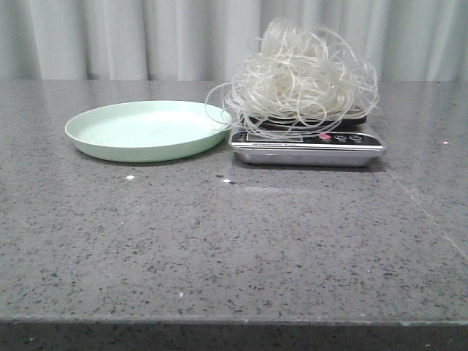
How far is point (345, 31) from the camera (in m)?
0.787
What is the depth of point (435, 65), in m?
0.748
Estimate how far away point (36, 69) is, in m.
0.845
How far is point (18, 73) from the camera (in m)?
0.802
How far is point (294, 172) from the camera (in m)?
0.335
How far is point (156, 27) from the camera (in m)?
0.779
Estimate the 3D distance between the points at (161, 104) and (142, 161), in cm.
17.9
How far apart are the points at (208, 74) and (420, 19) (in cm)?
47.7
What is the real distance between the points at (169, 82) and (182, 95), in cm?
6.0
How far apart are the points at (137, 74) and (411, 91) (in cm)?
61.4
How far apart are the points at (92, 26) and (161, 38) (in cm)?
15.4
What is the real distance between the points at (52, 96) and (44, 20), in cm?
15.1
